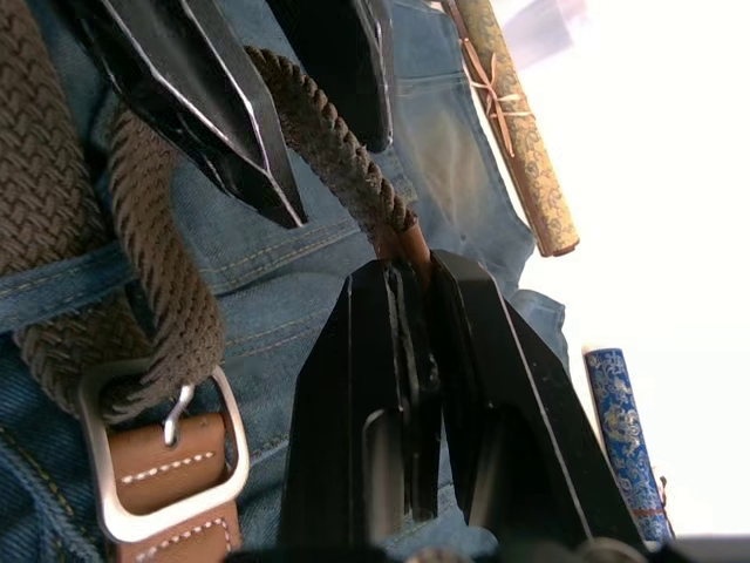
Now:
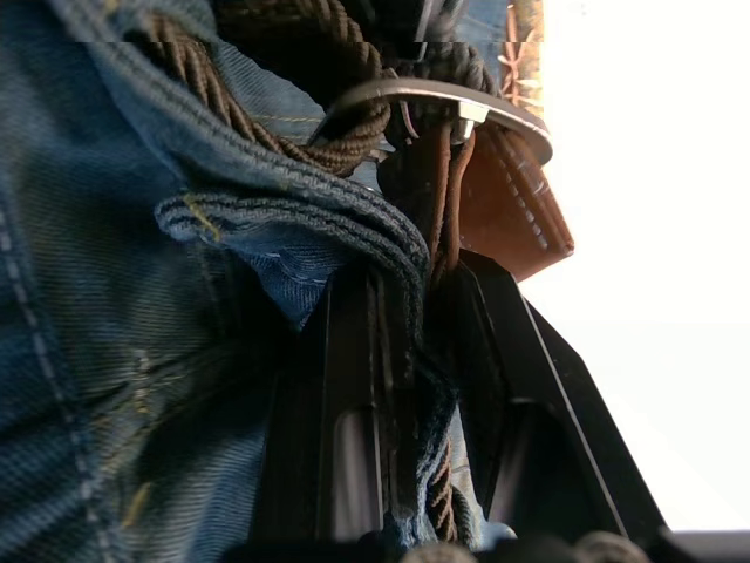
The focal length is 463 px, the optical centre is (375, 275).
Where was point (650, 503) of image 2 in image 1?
on the gripper
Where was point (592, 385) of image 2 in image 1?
on the gripper
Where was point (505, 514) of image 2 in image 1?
on the gripper
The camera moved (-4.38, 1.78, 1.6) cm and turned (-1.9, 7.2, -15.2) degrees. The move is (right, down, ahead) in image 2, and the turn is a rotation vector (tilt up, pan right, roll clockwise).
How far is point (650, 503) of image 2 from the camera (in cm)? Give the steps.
Same point in image 1: it moves with the camera, so can't triangulate
Depth by eye ≈ 5.4 cm
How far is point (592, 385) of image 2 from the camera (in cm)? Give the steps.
Same point in image 1: it moves with the camera, so can't triangulate
Depth by eye ≈ 6.4 cm
